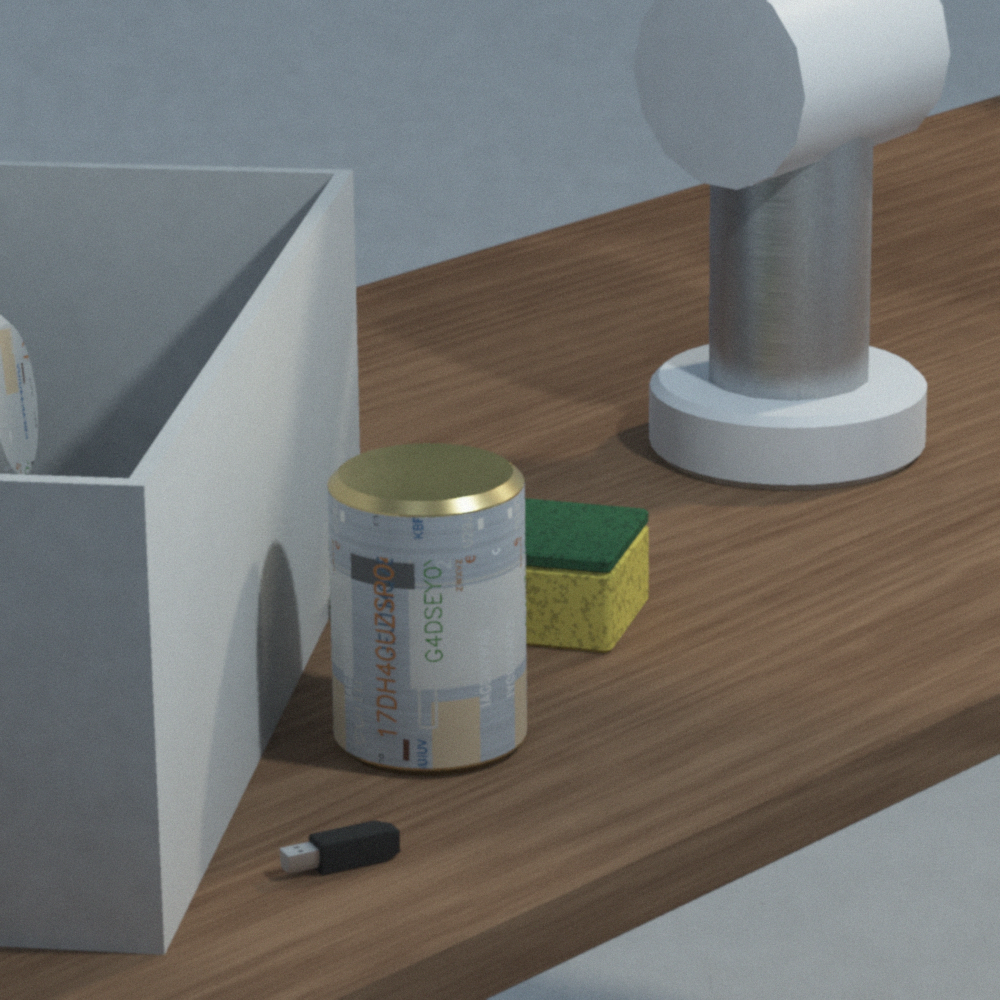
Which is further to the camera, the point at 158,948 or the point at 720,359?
the point at 720,359

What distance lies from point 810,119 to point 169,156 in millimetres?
3527

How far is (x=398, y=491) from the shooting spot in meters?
1.501

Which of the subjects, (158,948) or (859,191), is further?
(859,191)

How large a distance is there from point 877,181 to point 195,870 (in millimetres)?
995

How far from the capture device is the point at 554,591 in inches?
64.48

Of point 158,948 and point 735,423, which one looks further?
point 735,423

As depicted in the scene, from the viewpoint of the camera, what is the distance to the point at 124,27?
19.457 feet

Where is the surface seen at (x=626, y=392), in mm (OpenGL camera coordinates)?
(61, 52, -1961)

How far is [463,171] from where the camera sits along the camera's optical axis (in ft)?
16.886

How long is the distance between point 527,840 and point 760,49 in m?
0.444

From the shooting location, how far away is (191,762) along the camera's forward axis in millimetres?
1420

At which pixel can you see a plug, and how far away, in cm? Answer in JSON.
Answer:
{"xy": [343, 848], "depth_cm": 144.5}

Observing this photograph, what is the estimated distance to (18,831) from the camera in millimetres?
1379

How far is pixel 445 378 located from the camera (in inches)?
78.16

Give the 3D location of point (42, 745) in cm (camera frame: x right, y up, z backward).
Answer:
(-15.4, -8.3, -136.7)

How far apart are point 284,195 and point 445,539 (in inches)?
10.41

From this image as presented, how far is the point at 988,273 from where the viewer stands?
7.034ft
